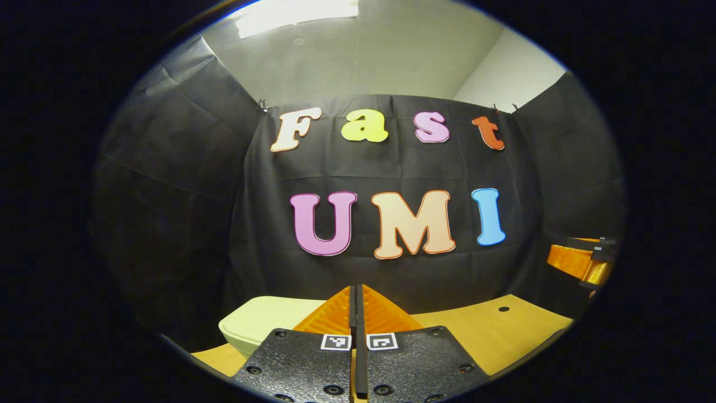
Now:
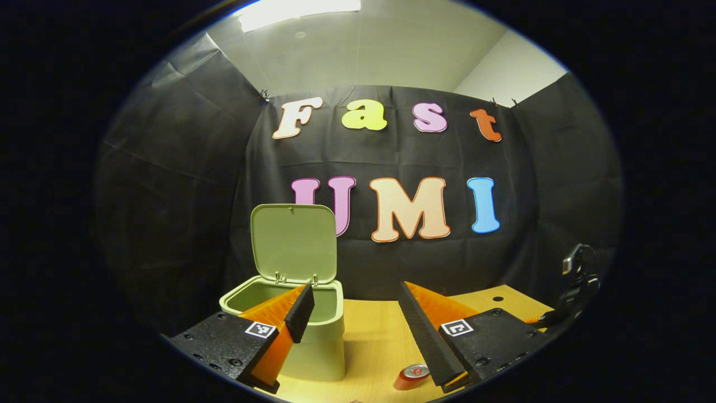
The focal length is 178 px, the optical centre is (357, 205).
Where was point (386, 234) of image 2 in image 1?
[389, 250]
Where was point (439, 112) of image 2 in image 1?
[441, 121]
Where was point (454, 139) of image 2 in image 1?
[457, 149]
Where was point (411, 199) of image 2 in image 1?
[415, 214]
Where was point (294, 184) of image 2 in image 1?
[293, 200]
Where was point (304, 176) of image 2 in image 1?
[303, 191]
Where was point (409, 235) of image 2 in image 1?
[413, 251]
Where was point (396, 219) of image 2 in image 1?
[400, 235]
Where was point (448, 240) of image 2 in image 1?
[454, 255]
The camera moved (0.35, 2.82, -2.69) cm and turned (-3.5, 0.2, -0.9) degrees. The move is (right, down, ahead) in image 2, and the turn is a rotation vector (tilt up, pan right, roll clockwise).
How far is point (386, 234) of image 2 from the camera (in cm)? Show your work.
In image 1: (389, 250)
Lens distortion: too large to triangulate
Depth ≈ 72.4 cm
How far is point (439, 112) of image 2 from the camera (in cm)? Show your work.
In image 1: (441, 121)
Lens distortion: too large to triangulate
Depth ≈ 74.9 cm
